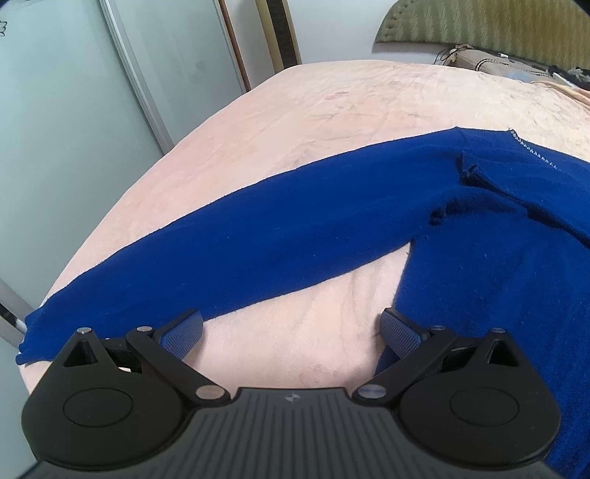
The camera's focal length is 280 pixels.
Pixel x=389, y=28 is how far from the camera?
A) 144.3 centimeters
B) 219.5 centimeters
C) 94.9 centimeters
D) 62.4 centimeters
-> C)
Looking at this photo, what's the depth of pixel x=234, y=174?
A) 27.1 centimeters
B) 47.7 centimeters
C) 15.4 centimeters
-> A)
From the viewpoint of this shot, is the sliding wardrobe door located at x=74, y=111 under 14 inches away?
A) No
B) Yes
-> A)
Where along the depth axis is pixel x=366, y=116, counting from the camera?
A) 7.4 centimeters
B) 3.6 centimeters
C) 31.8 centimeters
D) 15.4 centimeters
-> C)
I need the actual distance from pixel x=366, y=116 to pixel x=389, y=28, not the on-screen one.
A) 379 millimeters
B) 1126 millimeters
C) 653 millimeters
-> B)
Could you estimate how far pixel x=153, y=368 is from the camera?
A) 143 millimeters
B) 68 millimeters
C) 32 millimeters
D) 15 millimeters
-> B)
